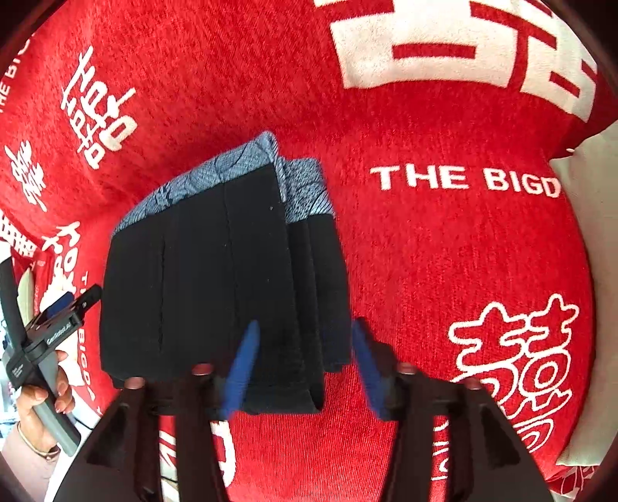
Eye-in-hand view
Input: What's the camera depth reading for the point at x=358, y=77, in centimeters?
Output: 14.9cm
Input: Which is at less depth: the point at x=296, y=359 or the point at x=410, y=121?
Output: The point at x=296, y=359
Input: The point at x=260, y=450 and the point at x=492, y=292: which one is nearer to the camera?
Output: The point at x=492, y=292
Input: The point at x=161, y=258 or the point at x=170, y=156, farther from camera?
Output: The point at x=170, y=156
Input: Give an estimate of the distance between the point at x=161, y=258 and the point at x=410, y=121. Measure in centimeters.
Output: 26.9cm
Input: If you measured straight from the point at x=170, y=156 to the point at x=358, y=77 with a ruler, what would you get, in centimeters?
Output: 23.0cm
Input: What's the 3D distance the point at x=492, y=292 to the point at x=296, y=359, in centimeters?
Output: 16.7cm
